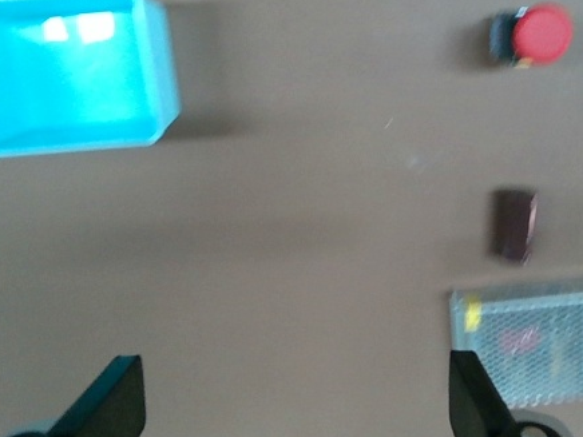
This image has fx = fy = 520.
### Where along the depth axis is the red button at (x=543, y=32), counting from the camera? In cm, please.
34.4

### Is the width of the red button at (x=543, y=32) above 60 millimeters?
no

